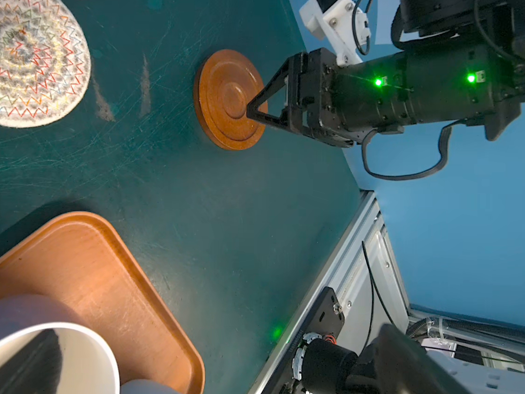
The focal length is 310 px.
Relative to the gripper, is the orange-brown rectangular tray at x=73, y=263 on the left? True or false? True
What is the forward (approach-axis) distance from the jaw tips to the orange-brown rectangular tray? Approximately 12.5 cm.
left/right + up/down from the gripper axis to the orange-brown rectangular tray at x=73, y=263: 11.1 cm left and 9.2 cm down.
